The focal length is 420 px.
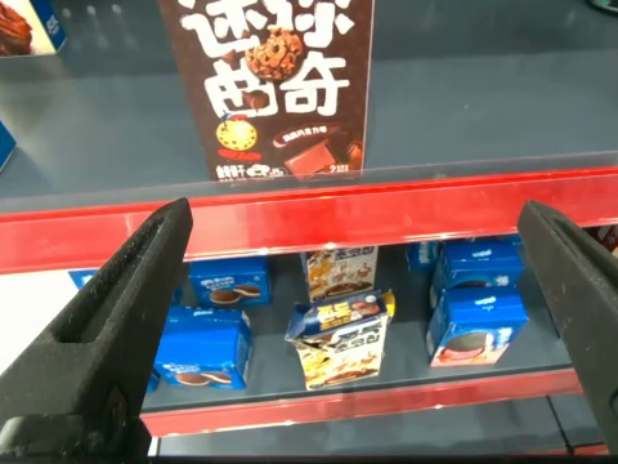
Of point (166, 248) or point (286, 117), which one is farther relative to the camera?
point (286, 117)

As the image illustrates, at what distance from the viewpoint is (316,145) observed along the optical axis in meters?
0.24

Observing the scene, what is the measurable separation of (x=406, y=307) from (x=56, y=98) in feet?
1.75

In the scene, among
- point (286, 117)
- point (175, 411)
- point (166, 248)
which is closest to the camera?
point (166, 248)

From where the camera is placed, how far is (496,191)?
0.26 metres

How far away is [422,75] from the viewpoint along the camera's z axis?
321 mm

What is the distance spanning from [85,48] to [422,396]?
580mm

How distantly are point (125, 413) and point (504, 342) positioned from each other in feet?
1.81

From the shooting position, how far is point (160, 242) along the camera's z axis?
106 millimetres

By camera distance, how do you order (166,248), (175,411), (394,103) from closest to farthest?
(166,248) → (394,103) → (175,411)

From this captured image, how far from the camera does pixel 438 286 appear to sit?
0.60 meters

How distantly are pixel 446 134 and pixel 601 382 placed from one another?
0.713 ft

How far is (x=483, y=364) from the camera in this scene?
598mm

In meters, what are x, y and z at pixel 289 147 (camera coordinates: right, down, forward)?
(-0.011, -0.047, 0.237)

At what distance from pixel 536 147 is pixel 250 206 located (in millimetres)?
188

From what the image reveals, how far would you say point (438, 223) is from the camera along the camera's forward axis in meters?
0.27

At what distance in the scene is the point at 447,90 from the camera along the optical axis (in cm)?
30.9

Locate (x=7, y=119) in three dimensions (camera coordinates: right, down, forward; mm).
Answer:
(-216, -81, 305)

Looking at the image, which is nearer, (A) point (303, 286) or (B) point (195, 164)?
(B) point (195, 164)

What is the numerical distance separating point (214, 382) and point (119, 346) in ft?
1.75

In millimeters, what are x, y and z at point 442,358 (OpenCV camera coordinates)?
(187, 177, 579)

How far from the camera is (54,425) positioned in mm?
66

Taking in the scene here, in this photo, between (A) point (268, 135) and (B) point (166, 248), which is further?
(A) point (268, 135)
